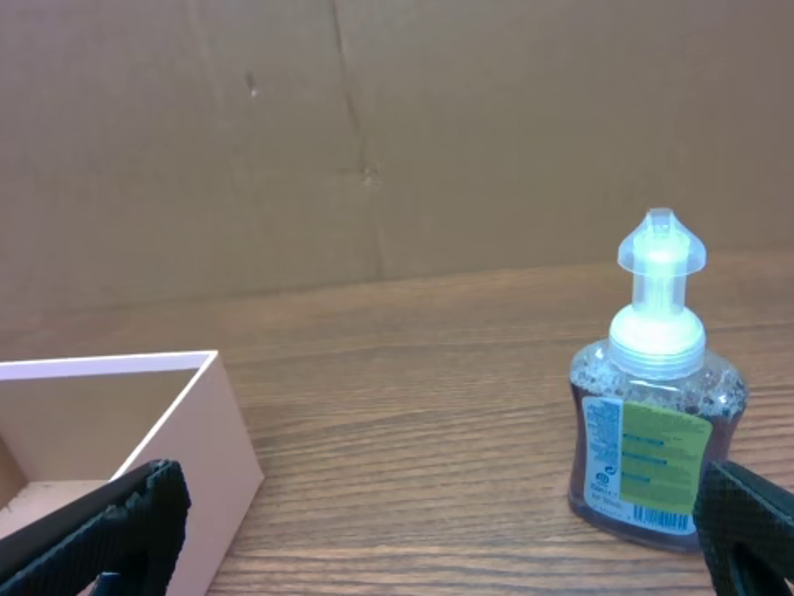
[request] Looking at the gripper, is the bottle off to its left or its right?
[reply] Measured against the claw, the bottle lies right.
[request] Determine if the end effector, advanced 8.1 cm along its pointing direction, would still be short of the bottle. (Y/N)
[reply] Y
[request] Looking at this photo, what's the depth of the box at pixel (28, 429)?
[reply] The distance from the camera to the box is 36.6 cm.
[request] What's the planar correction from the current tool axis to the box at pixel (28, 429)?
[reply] In gripper coordinates, pointing the fingers straight at the box at pixel (28, 429) calls for a shift of 28.0 cm to the left and 16.5 cm down.
